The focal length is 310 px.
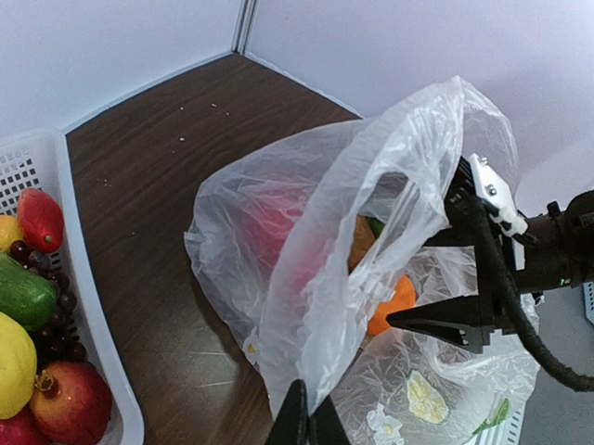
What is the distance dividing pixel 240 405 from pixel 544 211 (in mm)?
732

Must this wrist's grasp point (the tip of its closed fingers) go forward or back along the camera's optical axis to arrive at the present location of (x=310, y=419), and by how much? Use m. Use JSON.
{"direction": "back", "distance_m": 0.019}

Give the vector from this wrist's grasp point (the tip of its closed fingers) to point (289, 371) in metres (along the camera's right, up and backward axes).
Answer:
(-0.006, 0.006, -0.007)

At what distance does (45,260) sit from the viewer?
0.233 m

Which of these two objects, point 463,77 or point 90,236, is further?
point 463,77

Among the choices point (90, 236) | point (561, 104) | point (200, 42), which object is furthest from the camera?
point (200, 42)

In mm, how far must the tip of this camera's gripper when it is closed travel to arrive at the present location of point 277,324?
26

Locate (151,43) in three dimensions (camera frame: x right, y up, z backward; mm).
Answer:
(-286, 353, -463)

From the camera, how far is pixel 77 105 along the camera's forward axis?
0.400m

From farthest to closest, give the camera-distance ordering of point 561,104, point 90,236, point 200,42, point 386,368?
point 200,42
point 561,104
point 90,236
point 386,368

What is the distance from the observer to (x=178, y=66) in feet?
1.866

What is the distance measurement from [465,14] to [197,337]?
67.1cm

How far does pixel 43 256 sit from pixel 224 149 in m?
0.301

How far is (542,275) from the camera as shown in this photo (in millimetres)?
169

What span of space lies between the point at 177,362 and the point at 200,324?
0.048m

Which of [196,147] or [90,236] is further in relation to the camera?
[196,147]

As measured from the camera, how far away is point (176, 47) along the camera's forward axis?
52.7 cm

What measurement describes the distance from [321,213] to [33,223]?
285 mm

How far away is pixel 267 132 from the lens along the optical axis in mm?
512

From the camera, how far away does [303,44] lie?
2.079ft

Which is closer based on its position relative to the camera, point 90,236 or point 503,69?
point 90,236

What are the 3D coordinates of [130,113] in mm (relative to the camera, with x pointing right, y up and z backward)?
(-296, 201, -449)

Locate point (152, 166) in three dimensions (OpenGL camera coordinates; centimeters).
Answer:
(-21.4, 9.3, -39.9)

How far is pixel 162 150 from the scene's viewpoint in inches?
16.59

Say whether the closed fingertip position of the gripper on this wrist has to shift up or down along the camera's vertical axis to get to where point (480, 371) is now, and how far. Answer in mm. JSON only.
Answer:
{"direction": "down", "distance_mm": 56}

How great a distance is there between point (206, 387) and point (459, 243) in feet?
0.892

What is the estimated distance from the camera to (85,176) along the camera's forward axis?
1.167ft
